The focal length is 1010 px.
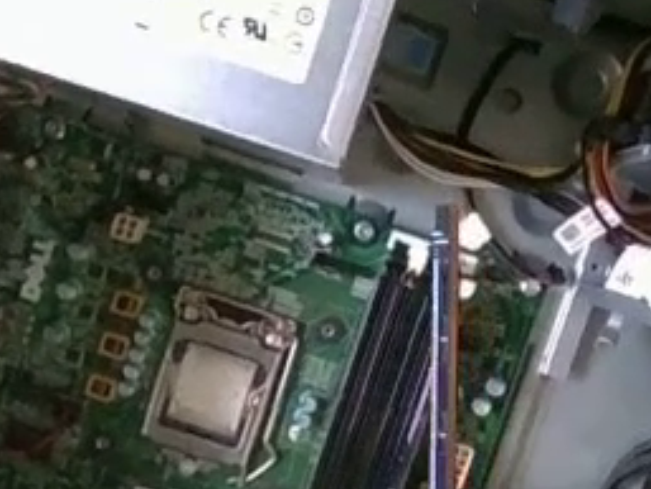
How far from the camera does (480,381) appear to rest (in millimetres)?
409

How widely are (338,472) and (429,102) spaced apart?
157 millimetres

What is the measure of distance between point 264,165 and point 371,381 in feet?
0.325

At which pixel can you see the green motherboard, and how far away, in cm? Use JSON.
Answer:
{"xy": [67, 330], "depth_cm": 41.8}

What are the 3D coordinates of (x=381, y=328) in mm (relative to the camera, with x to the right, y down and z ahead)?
(23, 34, 407)

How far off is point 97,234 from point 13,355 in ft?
0.205

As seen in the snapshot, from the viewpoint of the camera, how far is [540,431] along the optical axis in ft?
1.408

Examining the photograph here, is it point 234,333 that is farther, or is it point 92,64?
point 234,333

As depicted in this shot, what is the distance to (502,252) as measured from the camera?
1.344 feet

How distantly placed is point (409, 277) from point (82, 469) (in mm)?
160

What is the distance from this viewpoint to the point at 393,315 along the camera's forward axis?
16.01 inches

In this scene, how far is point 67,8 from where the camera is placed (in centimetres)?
27.1

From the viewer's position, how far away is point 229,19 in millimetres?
270

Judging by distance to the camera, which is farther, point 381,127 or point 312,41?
point 381,127

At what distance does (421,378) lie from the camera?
16.02 inches

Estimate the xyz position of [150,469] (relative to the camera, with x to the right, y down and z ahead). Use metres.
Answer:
(-0.074, 0.095, 0.419)

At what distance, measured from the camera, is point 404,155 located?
402mm

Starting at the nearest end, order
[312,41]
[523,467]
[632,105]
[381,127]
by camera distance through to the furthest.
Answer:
1. [312,41]
2. [632,105]
3. [381,127]
4. [523,467]
